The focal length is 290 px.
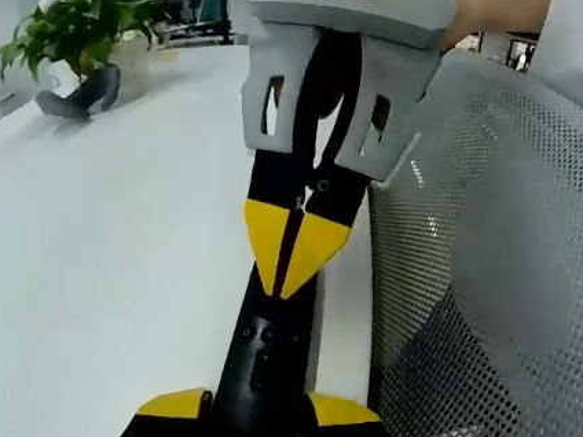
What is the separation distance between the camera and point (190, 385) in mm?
116

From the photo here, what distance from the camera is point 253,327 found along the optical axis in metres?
0.123

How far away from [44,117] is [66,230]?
544 millimetres

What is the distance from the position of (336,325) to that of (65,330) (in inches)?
6.37

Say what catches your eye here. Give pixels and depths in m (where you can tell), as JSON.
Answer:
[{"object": "long black remote", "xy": [267, 368], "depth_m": 0.109}, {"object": "large white table", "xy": [40, 279], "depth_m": 0.149}, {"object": "potted plant", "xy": [81, 25]}]

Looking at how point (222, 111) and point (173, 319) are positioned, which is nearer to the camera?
point (173, 319)

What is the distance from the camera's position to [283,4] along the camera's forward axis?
9.4 centimetres

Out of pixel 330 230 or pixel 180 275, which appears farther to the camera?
pixel 180 275

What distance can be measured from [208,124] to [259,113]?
0.268 metres

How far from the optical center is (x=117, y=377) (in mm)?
111

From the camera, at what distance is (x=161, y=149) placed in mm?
299

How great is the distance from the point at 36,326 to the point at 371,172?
0.692 feet

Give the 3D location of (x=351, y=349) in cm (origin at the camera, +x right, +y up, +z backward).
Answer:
(3.3, -6.8, -13.9)

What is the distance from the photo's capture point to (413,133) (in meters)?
0.109

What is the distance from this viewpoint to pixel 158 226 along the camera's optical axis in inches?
7.92

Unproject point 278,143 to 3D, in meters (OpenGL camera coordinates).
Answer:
(-0.005, 0.031, -0.119)

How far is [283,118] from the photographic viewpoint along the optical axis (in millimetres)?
117

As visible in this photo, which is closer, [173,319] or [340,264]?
[173,319]
